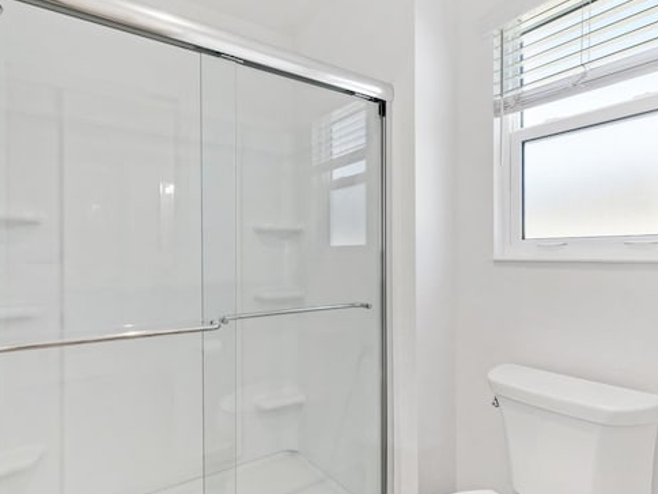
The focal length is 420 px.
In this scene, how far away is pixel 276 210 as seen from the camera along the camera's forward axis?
153 cm

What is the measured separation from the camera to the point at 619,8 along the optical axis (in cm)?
129

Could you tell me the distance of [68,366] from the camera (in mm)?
1401

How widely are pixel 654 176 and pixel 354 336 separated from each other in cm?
106

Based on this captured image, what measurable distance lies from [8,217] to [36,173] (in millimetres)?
170

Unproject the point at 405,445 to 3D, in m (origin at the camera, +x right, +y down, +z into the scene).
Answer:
(0.28, 0.73, 1.53)

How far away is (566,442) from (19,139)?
176 centimetres

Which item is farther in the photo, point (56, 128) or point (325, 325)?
point (325, 325)

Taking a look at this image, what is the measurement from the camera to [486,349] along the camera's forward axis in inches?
60.0

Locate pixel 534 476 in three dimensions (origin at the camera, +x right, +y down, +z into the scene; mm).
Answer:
(574, 645, 1178)

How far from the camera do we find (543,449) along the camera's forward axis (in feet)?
3.82

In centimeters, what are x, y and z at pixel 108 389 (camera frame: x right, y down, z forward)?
(-81, 52, 147)

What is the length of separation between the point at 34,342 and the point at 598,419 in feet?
5.10

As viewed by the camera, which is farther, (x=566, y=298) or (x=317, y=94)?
(x=317, y=94)

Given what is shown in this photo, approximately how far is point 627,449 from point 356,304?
2.94ft

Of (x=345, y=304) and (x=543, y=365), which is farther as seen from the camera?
(x=345, y=304)

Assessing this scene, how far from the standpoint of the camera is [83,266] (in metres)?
1.39

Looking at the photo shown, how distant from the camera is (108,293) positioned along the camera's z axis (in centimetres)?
142

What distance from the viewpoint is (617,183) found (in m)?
1.29

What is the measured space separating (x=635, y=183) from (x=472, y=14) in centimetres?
84

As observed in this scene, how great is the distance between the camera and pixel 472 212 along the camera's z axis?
1.59 metres
